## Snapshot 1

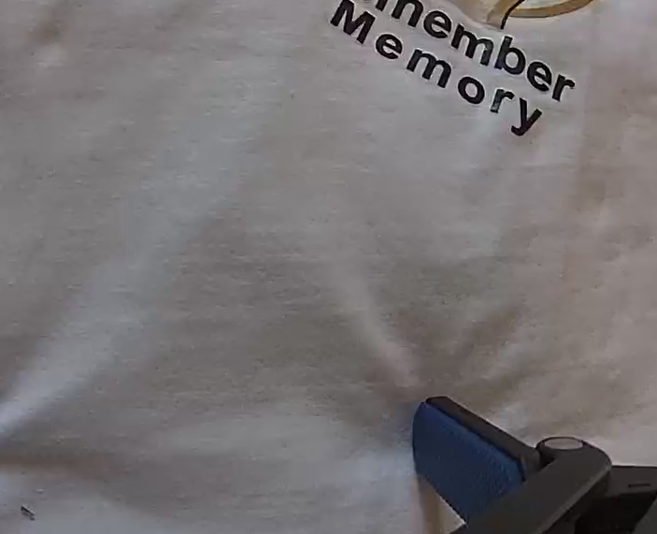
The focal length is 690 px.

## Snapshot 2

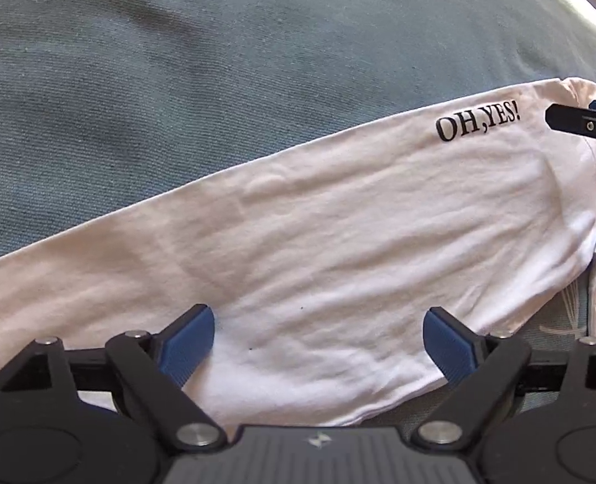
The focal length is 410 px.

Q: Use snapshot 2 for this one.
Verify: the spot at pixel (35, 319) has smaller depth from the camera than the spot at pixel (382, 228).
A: Yes.
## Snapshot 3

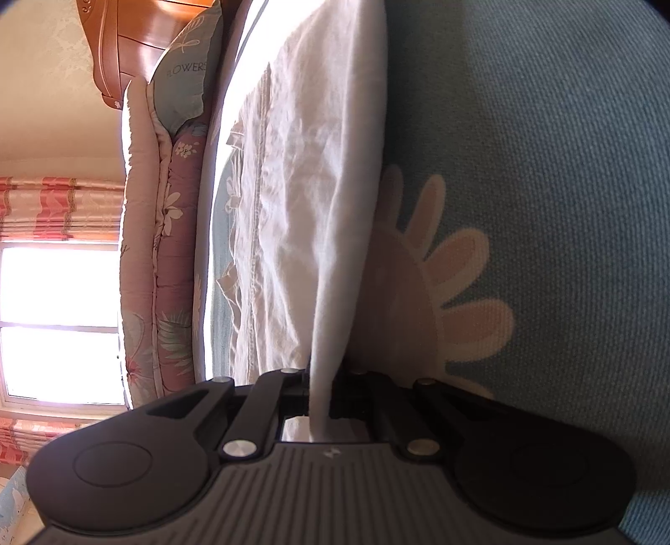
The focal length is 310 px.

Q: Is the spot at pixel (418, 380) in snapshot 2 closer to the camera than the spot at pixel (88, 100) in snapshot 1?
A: No.
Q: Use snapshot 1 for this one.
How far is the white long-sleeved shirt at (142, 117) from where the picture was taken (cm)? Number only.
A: 15
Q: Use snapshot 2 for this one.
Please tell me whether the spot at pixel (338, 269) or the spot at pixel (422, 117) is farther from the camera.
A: spot at pixel (422, 117)
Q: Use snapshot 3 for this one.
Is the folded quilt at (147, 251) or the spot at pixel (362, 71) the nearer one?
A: spot at pixel (362, 71)
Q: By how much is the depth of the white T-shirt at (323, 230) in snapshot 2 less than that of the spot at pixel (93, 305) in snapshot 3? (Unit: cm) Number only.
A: 174
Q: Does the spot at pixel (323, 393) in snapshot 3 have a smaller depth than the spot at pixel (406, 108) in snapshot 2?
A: Yes.
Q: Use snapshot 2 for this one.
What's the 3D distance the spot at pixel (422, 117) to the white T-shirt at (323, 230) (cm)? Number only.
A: 9
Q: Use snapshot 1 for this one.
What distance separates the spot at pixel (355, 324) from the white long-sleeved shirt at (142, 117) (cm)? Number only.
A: 7
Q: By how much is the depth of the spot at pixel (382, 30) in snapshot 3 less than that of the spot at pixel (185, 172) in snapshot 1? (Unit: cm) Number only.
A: 6
